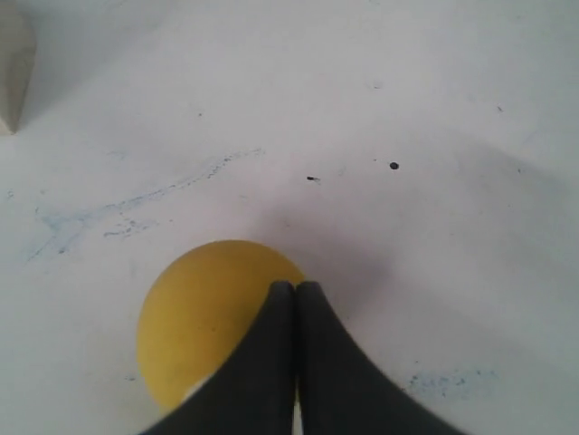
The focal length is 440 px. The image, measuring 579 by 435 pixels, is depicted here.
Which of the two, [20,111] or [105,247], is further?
[20,111]

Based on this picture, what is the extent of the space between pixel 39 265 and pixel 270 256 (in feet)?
0.327

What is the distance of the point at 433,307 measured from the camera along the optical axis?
0.177 meters

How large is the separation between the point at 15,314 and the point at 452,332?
0.164 meters

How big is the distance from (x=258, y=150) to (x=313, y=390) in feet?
0.501

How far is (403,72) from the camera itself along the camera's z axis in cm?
24.7

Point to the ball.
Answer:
[204,321]

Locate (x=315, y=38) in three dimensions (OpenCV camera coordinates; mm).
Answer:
(16, -91, 258)

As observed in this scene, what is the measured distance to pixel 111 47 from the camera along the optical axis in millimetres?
245

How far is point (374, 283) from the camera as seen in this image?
0.593 ft

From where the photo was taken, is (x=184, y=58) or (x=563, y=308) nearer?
(x=563, y=308)

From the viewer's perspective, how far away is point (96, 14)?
0.848 feet

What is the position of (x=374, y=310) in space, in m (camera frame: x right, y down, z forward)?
(0.034, 0.044, 0.175)

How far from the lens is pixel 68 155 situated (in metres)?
0.206

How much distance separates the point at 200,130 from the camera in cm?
21.7

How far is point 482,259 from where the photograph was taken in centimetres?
18.9

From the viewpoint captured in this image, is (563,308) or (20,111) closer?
(563,308)

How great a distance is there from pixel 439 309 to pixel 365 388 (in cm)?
11.7
